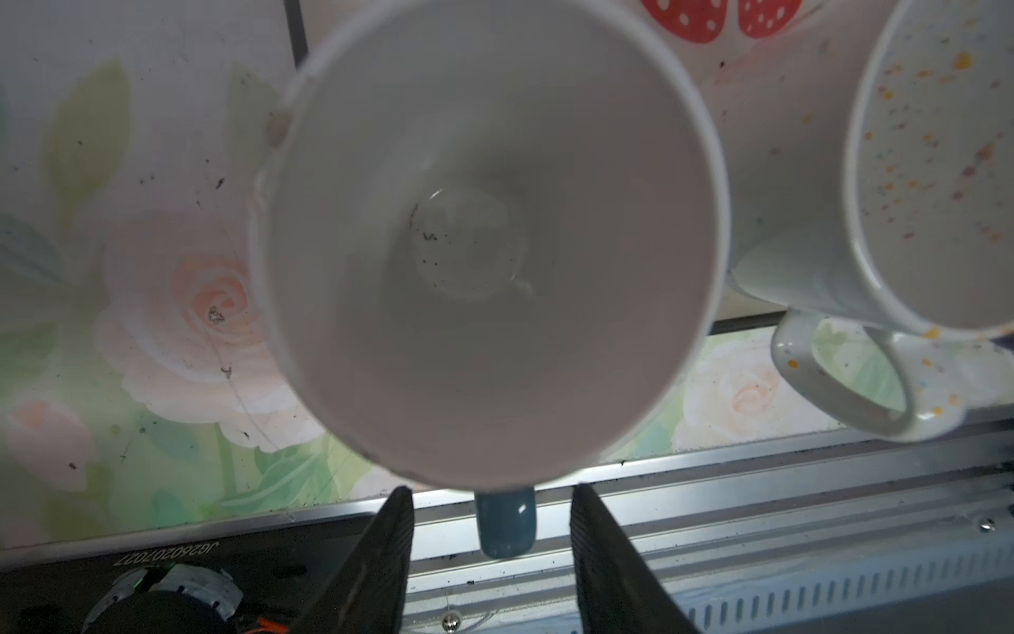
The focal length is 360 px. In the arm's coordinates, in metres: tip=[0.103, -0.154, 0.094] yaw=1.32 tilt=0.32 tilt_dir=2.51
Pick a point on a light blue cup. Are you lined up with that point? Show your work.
Light blue cup: at (491, 236)
Spot straight below the gripper: (491, 511)
Error right in the picture ≈ 0.009 m
Error up in the picture ≈ 0.068 m
Picture right, in the arm's axes = (cos(yaw), sin(yaw)) = (cos(1.32), sin(1.32)) = (0.248, 0.969)
Picture up, in the arm's axes = (-sin(yaw), cos(yaw)) = (-0.969, 0.248)
Move = error right × picture right + error up × picture up = 0.009 × (0.248, 0.969) + 0.068 × (-0.969, 0.248) = (-0.064, 0.026) m
Goal = tip + move = (0.103, -0.154) + (-0.064, 0.026) = (0.039, -0.128) m
Length of the move = √((-0.064)² + 0.026²) = 0.069 m
Lined up (within 0.02 m)? 0.069 ≥ 0.02, so no
